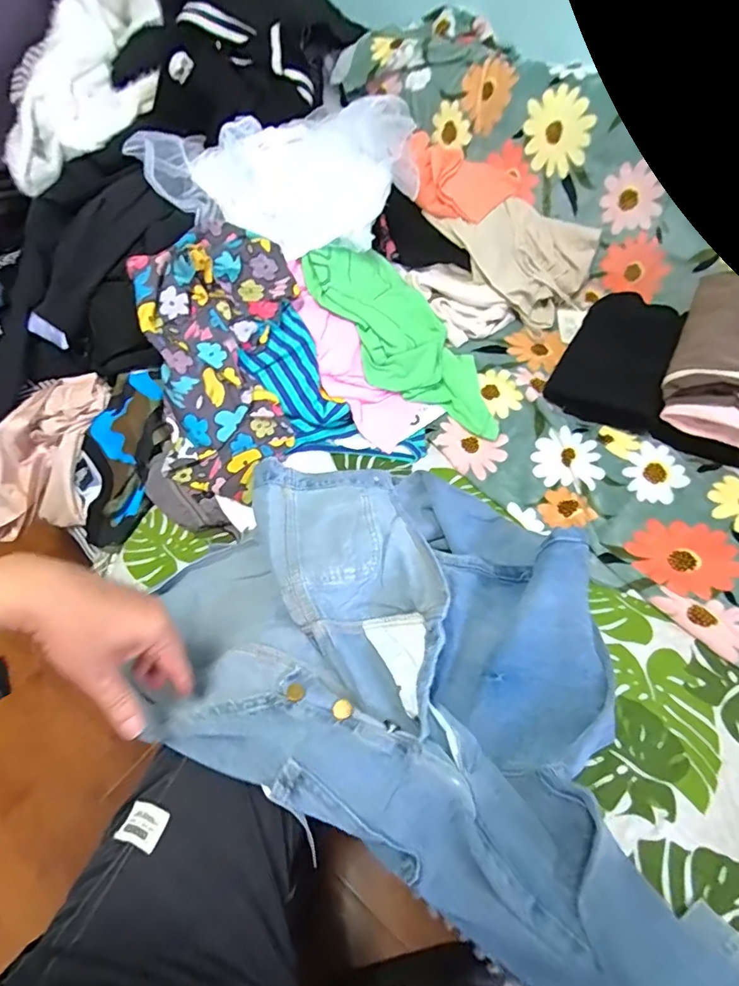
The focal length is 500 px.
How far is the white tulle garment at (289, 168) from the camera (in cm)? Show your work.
Endpoints: (124, 152), (408, 108)
Physical span ≈ 45.2 cm
Apparent span = √((408 - 124)² + (152 - 108)²) = 287 px
Depth = focal length × physical span / apparent span = 500 × 45.2 / 287 = 78.7 cm
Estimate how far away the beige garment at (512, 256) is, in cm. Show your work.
Endpoints: (425, 213), (549, 328)
Physical span ≈ 31.3 cm
Apparent span = √((549 - 425)² + (328 - 213)²) = 169 px
Depth = focal length × physical span / apparent span = 500 × 31.3 / 169 = 92.6 cm
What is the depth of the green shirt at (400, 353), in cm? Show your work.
Endpoints: (332, 242), (491, 440)
Physical span ≈ 40.8 cm
Apparent span = √((491 - 332)² + (440 - 242)²) = 254 px
Depth = focal length × physical span / apparent span = 500 × 40.8 / 254 = 80.3 cm
